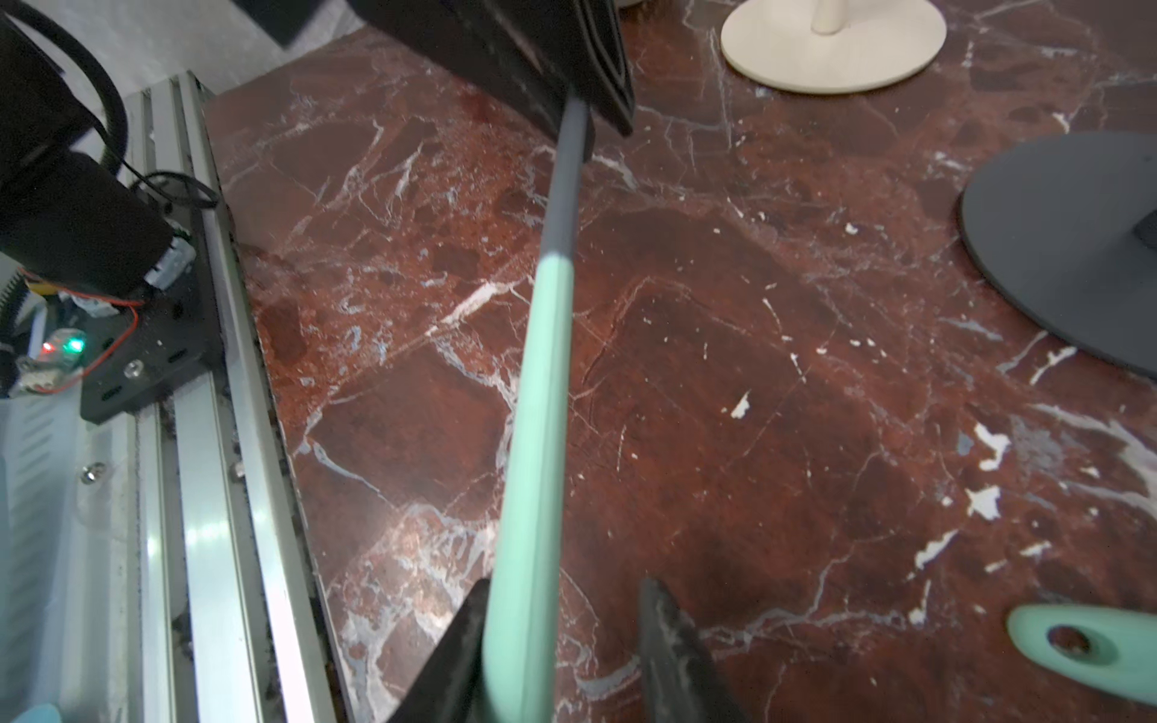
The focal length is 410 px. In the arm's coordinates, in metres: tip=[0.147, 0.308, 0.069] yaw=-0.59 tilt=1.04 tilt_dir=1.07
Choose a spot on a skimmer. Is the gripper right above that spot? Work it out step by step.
Skimmer: at (532, 407)
Going straight down, the gripper lands at: (593, 612)
Error right in the image ≈ -0.002 m
Error up in the image ≈ 0.028 m
Image right, in the arm's axes = (cos(yaw), sin(yaw)) = (cos(-0.59), sin(-0.59)) = (0.831, -0.556)
Image up, in the arm's axes = (-sin(yaw), cos(yaw)) = (0.556, 0.831)
Move = error right * image right + error up * image up = -0.002 * (0.831, -0.556) + 0.028 * (0.556, 0.831) = (0.014, 0.024) m
Goal = tip + move = (0.147, 0.308) + (0.014, 0.024) = (0.161, 0.332) m
Distance to move = sqrt(0.014^2 + 0.024^2) = 0.028 m
Lined up (within 0.02 m)? 0.028 >= 0.02, so no
